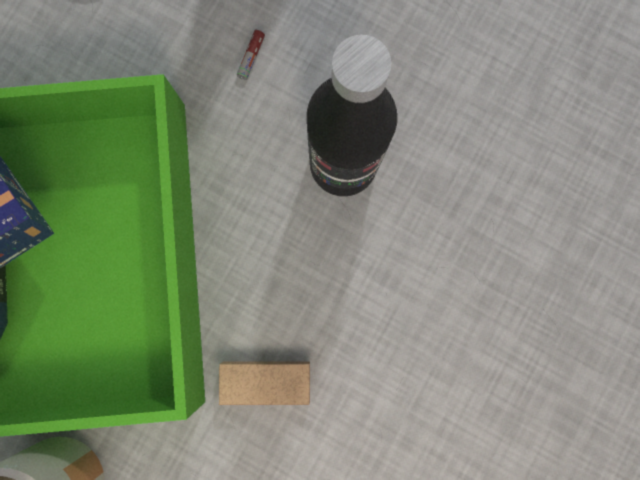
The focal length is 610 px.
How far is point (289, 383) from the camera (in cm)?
50.1
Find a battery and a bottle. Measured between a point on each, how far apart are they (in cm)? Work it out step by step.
Battery: pixel (250, 54), depth ~ 53.9 cm
Bottle: pixel (351, 117), depth ~ 35.2 cm
Gap in the image plane ~ 12.2 cm
Depth gap = 53.9 - 35.2 = 18.7 cm
Straight-line distance = sqrt(gap in the image plane**2 + depth gap**2) = sqrt(12.2**2 + 18.7**2) = 22.3 cm
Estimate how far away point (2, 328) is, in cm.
49.7
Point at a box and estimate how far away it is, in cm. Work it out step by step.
Pixel: (264, 383)
Edges: (219, 383), (309, 383)
Span in pixels = 309 - 219 = 90 px
Actual span ~ 7.4 cm
Distance = focal length * actual span / span in pixels = 610 * 7.4 / 90 = 50.2 cm
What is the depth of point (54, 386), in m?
0.52
